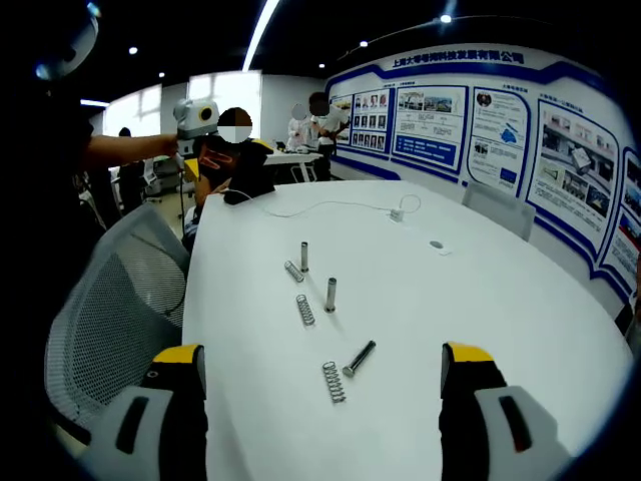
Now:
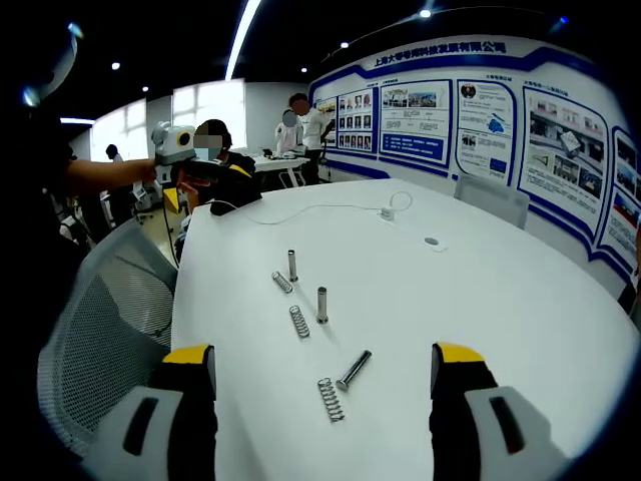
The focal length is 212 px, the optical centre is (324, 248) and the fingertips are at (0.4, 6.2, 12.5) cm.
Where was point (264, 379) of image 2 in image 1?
[271, 360]
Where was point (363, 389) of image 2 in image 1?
[366, 376]
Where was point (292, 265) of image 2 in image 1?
[305, 256]
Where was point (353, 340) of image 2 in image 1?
[358, 329]
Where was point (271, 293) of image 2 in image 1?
[283, 281]
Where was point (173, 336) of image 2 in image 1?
[185, 316]
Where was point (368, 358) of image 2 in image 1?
[372, 348]
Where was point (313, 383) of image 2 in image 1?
[319, 366]
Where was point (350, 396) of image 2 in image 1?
[354, 381]
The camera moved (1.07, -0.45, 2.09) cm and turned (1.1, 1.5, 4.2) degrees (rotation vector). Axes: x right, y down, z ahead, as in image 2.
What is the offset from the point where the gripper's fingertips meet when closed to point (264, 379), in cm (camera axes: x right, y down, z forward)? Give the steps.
Match in image 1: (271, 360)
Lens distortion: too large to triangulate
Estimated depth ≈ 20.6 cm
Right of the camera ≈ -6.9 cm
Down from the camera ≈ 15.3 cm
Offset = (right, down, depth) - fingertips = (-6.9, 15.3, 20.6) - (0.4, 6.2, 12.5) = (-7.3, 9.1, 8.1) cm
Between the fingers? no
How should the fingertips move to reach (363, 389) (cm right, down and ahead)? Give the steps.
Match in image 1: (366, 376)
Lens distortion: too large to triangulate
Estimated depth ≈ 19.6 cm
Right of the camera ≈ 4.4 cm
Down from the camera ≈ 15.8 cm
Offset = (right, down, depth) - fingertips = (4.4, 15.8, 19.6) - (0.4, 6.2, 12.5) = (4.0, 9.6, 7.1) cm
Between the fingers? no
